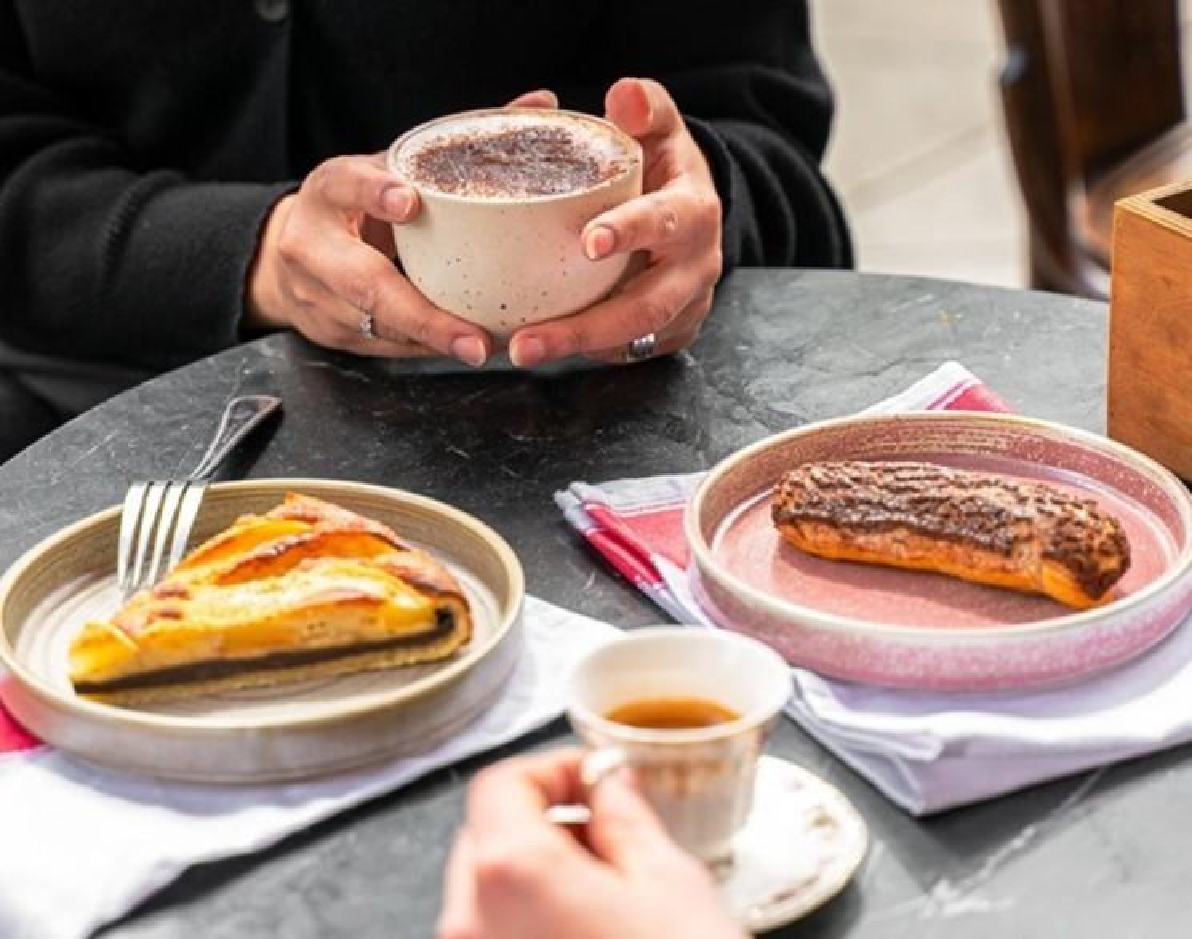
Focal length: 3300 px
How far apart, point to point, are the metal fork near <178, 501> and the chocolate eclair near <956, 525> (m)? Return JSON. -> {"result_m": 0.28}
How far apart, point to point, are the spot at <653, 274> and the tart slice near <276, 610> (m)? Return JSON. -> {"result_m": 0.29}
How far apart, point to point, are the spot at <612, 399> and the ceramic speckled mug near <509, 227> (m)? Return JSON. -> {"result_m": 0.12}
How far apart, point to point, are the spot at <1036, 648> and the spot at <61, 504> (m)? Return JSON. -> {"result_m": 0.39}
